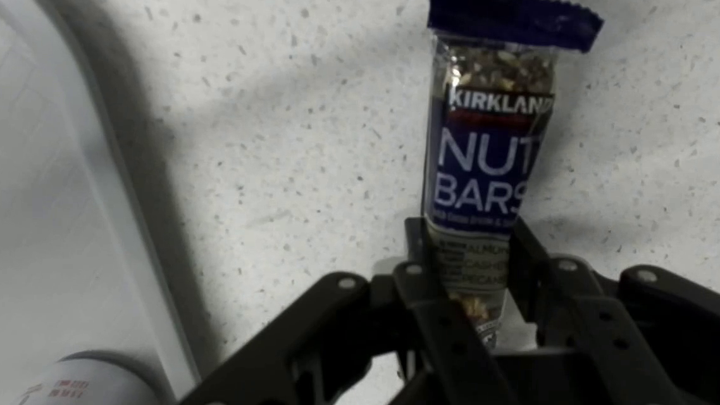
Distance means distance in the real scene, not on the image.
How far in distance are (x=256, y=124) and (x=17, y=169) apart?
3.39 inches

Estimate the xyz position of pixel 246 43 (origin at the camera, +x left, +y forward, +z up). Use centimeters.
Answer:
(3.8, 15.4, 5.3)

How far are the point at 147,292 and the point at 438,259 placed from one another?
10.9 centimetres

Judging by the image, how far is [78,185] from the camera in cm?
17.2

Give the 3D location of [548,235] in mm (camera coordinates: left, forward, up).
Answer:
(-80, 191, -14)

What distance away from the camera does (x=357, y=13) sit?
151 mm

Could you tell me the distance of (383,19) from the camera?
15.2cm

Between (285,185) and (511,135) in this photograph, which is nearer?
(511,135)

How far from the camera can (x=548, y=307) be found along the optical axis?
12.0 centimetres

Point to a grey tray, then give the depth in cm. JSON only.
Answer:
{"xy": [97, 159], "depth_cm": 15.2}

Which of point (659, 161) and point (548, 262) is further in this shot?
point (659, 161)

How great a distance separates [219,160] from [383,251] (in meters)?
0.074

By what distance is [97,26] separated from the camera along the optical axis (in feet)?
0.494

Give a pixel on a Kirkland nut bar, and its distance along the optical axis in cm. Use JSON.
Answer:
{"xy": [481, 165], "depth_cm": 13.1}

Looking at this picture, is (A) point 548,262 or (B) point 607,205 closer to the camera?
(A) point 548,262

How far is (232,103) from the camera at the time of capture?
0.163 m

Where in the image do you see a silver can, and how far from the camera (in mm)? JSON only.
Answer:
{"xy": [79, 400], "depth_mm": 184}

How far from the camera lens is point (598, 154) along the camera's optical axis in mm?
176

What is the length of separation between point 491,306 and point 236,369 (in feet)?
0.304

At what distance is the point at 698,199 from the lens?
0.607 ft
